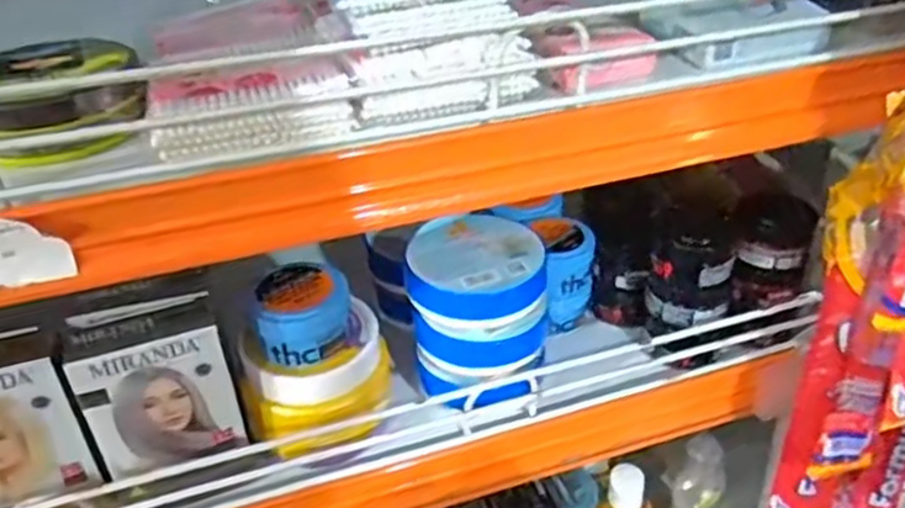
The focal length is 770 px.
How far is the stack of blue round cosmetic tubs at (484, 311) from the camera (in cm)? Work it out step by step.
Edges: (477, 213), (477, 409)
True size ≈ 11.1 cm
Size in the image = 409 - 213 = 196 px
Distance from the camera = focal length · true size / size in the image = 770 · 11.1 / 196 = 43.6 cm
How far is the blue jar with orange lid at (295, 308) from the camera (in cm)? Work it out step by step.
Edges: (299, 261), (299, 367)
True size ≈ 5.6 cm
Size in the image = 367 - 261 = 106 px
Distance from the camera = focal length · true size / size in the image = 770 · 5.6 / 106 = 40.7 cm
